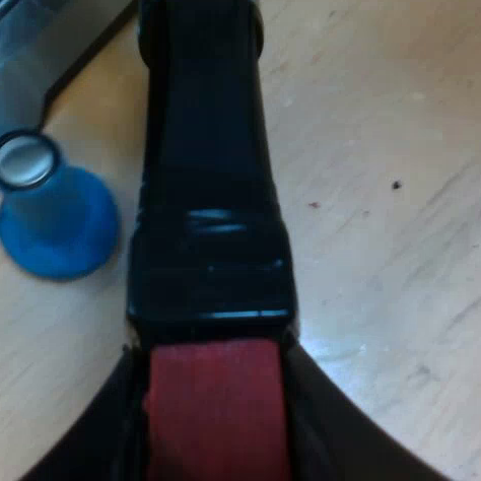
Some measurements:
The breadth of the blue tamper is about 1.8 in.
